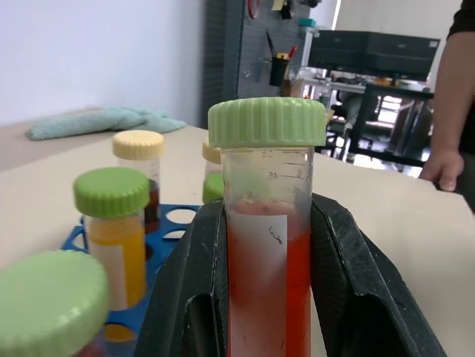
object width the green cap at (109, 193) (millimeters): 35
distance camera to the green cap at (109, 193) (millimeters): 142
